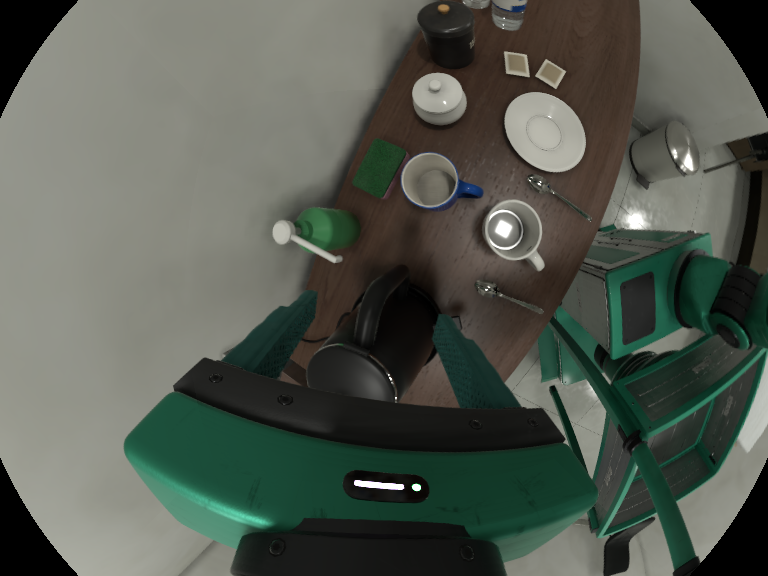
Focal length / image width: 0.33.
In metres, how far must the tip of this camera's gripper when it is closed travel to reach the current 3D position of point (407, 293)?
0.232

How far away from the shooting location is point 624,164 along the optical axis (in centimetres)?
77.5

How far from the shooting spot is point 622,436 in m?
0.247

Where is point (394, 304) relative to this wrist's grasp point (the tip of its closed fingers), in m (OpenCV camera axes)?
(0.022, 0.002, 0.177)

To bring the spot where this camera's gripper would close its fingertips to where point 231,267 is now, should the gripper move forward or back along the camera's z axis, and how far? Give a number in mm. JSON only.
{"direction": "forward", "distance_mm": 105}

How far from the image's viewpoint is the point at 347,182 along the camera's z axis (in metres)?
0.449

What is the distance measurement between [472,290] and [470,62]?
43.0 cm

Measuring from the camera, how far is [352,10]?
0.643 feet

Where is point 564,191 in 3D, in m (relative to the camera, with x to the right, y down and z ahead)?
(0.304, -0.163, 0.329)

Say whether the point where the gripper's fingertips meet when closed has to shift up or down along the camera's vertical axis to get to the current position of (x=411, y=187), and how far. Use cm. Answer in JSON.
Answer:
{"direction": "up", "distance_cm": 17.9}

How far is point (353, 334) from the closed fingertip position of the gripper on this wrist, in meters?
0.101

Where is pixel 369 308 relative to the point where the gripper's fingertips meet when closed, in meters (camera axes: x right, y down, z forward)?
(-0.009, -0.002, 0.054)

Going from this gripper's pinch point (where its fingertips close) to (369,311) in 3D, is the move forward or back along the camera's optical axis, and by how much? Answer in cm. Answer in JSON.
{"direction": "forward", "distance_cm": 5.4}

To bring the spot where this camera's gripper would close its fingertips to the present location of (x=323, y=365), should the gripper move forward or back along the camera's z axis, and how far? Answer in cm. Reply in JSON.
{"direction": "forward", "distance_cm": 7.2}

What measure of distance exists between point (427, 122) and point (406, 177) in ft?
0.481

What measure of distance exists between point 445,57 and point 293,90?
27.2 centimetres

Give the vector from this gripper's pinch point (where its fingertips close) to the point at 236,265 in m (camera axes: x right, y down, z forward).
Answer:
(-0.206, -0.056, 0.113)

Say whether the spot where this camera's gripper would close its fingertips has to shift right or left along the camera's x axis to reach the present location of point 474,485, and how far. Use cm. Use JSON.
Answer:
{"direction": "right", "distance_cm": 2.8}

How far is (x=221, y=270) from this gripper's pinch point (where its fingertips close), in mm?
238

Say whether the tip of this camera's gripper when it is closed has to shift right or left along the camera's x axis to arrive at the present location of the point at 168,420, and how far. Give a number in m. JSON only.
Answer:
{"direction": "left", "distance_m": 0.047}
